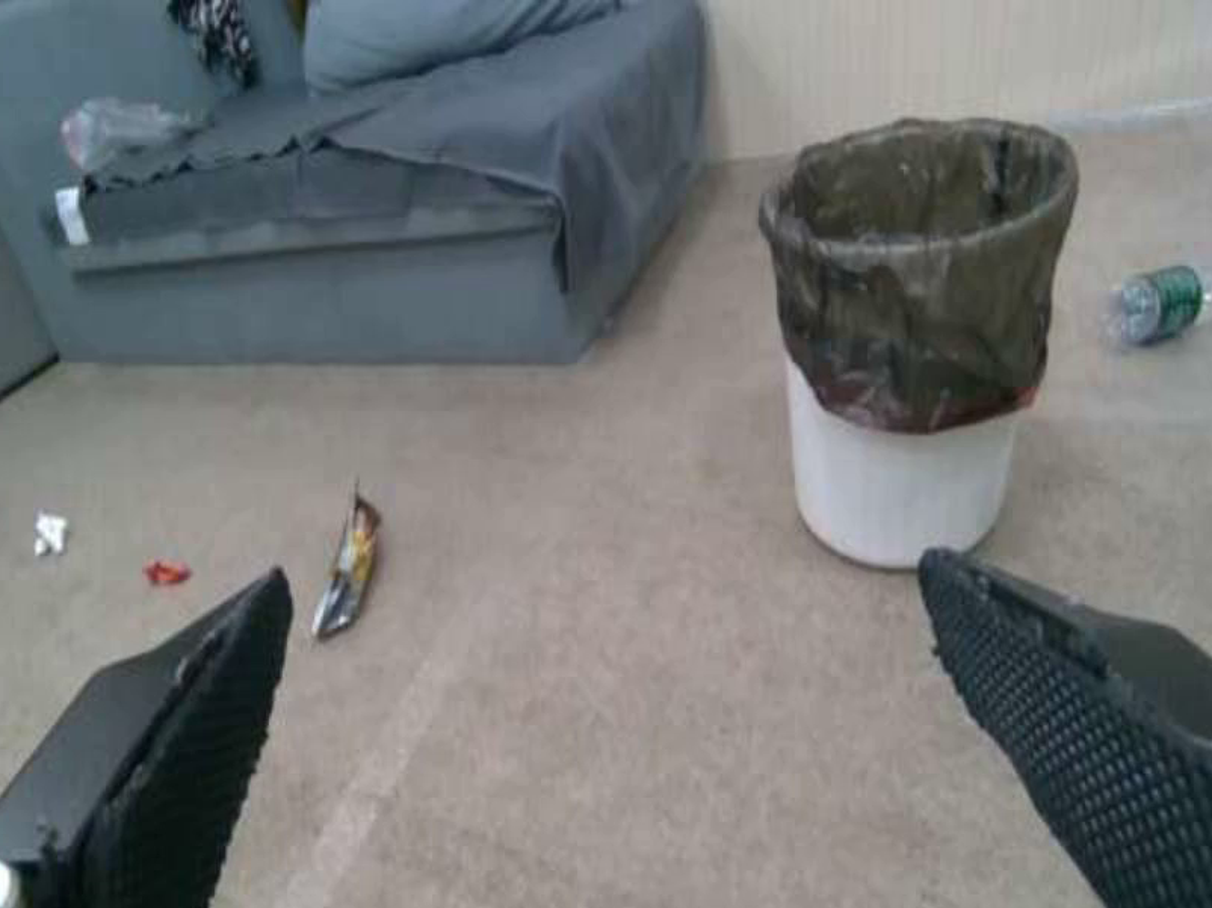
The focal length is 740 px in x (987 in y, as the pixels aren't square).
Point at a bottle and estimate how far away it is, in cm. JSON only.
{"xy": [1153, 307], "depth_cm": 81.9}
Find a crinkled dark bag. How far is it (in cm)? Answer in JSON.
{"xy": [871, 206], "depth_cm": 73.5}
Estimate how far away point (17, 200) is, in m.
1.528
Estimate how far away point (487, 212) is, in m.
1.050
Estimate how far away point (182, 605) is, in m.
0.903
